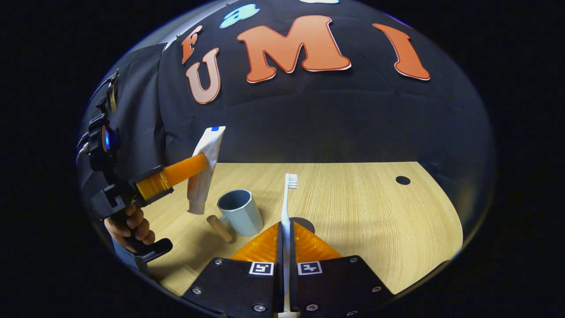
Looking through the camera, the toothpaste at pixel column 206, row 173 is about 0.20 metres away.
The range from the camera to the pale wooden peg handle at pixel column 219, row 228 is 0.21 metres.
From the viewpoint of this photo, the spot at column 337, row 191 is 0.34 metres away.
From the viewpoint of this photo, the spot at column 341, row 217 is 0.26 metres away.
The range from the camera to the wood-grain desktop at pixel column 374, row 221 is 0.22 metres.
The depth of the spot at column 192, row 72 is 0.48 metres.
